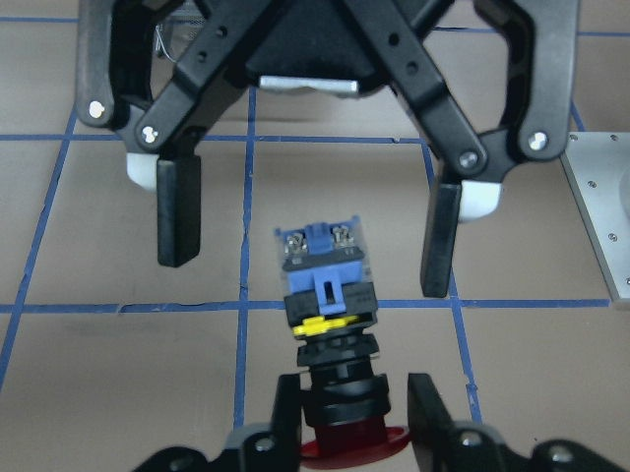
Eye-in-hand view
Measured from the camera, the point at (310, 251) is 155 millimeters away.
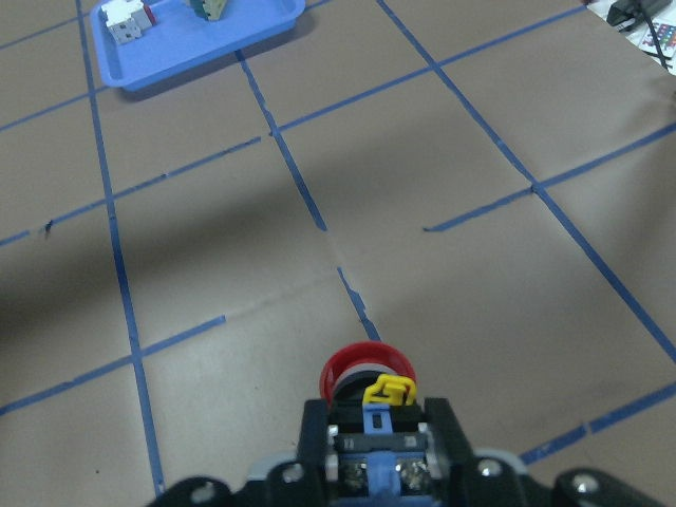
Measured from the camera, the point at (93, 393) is 513 millimeters away.
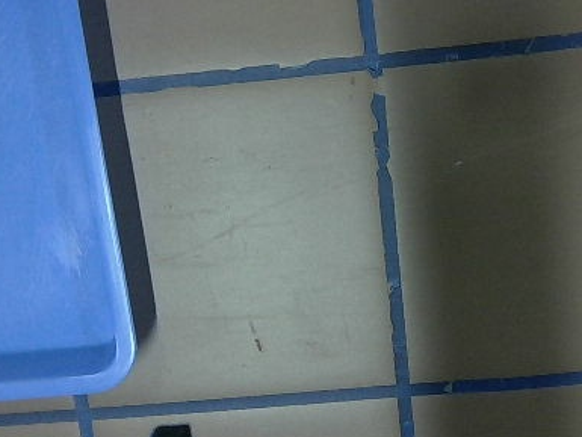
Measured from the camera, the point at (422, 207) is 480 millimeters away.
